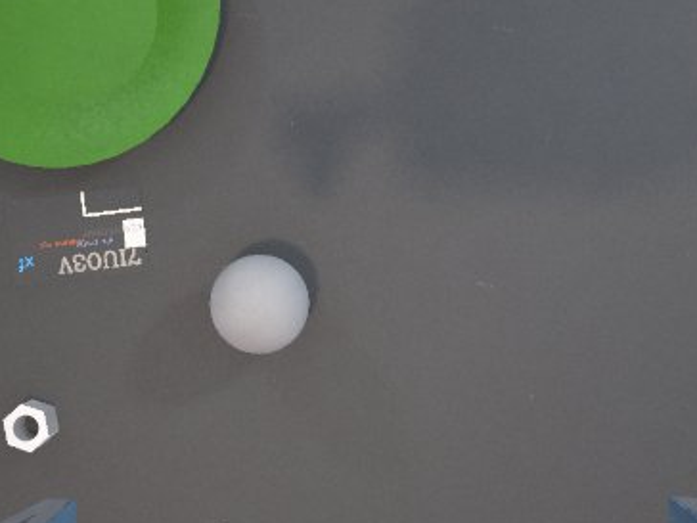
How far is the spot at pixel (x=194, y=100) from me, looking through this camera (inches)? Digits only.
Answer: 14.1
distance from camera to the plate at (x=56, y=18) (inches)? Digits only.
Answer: 13.9
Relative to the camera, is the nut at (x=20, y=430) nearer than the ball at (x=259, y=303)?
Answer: no
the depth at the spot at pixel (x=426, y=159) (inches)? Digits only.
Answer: 14.3
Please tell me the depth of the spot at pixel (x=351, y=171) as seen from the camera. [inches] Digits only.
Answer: 14.2
